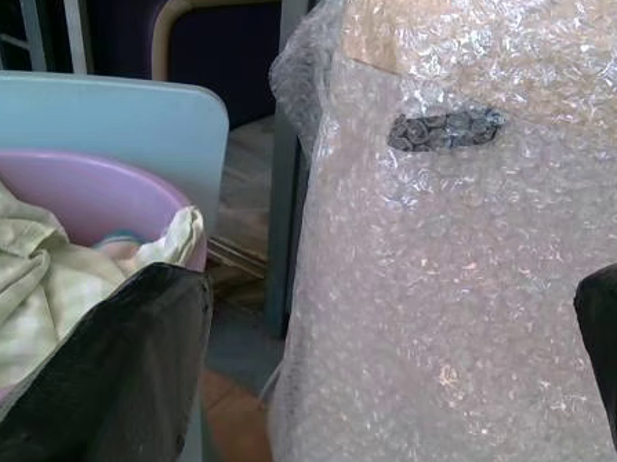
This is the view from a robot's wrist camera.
(1) Please report how much more distance separates the camera from point column 412, row 439 than from point column 592, row 25. Tell me briefly.
Solution: Roughly 0.077 metres.
(2) I'd like to know which is nearer the camera: point column 385, row 149 or point column 283, row 155. Answer in a sentence.
Solution: Point column 385, row 149 sits closer.
(3) Say whether point column 344, row 437 is located less than 0.2 metres from the camera that shot this. (yes/no)
Solution: No.
(4) Depth to point column 410, row 301, please. Answer in a sentence.
Solution: It's roughly 0.284 metres from the lens.
(5) How far is point column 523, row 419 from where the picture was taken? Tell me briefly.
Solution: Approximately 0.252 metres.
(6) need distance point column 385, row 149 to point column 412, row 439
Answer in a sentence.
Solution: It comes to 0.152 metres.
